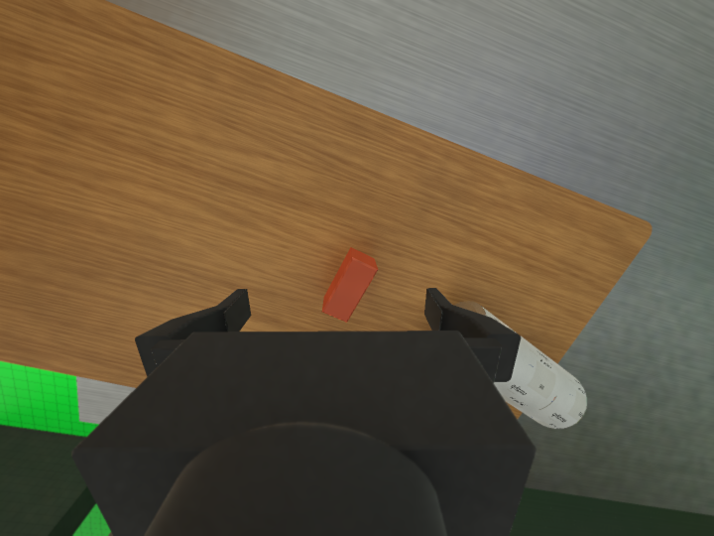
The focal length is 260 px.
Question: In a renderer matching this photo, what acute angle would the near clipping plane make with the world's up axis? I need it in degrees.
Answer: 69

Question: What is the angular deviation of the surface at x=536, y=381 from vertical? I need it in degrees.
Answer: 70

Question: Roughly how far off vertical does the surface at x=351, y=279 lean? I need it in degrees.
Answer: 90

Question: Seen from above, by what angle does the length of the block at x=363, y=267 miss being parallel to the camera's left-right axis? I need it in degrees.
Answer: 62

